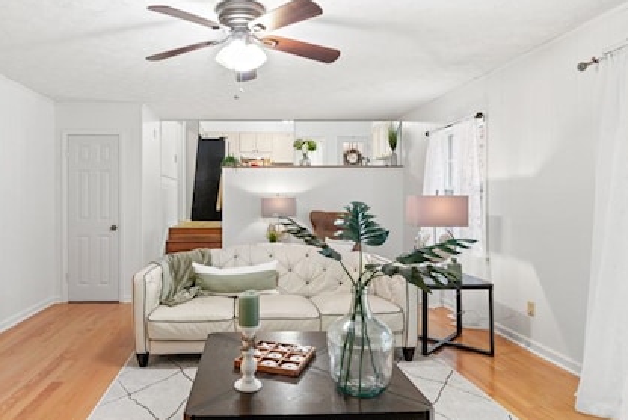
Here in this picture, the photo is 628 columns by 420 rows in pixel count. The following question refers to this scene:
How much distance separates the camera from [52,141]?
16.4ft

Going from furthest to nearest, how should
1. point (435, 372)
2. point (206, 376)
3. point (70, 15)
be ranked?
point (435, 372), point (70, 15), point (206, 376)

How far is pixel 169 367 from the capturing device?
10.4 feet

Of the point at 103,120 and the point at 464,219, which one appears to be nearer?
the point at 464,219

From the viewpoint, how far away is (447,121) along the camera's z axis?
5.15 meters

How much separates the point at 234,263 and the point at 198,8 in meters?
2.08

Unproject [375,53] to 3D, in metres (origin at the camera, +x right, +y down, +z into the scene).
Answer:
(0.47, -1.26, 3.75)

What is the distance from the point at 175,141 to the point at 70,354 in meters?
5.09

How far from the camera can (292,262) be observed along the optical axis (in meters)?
3.96

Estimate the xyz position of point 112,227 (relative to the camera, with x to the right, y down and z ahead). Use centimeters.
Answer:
(-242, 21, 522)

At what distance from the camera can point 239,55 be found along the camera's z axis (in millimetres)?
2660

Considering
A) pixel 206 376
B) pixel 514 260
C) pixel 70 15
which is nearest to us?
pixel 206 376

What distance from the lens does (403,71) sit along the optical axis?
4.33 m

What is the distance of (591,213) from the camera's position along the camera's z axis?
3197 millimetres

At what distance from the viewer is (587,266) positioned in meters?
3.23

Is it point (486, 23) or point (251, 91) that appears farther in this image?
point (251, 91)

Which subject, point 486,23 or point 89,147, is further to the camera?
point 89,147

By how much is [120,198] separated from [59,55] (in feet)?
6.92

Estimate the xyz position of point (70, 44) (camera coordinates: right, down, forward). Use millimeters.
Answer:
(-1841, -1246, 3242)

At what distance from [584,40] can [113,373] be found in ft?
12.8

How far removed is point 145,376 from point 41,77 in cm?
300

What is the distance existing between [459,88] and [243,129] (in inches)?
201

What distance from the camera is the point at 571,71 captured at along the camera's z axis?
339 centimetres
